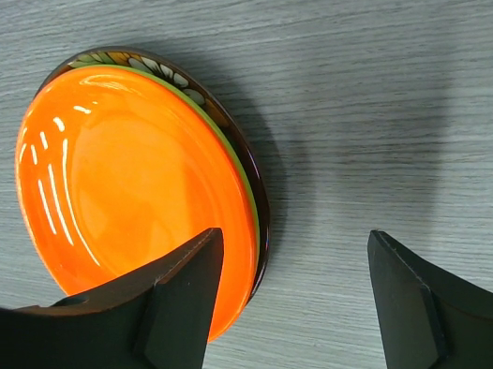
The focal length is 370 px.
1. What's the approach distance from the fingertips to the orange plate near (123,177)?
48 mm
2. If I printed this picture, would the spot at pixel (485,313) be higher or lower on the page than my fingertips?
lower
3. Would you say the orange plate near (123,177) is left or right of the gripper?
left
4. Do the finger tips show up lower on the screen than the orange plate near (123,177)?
yes
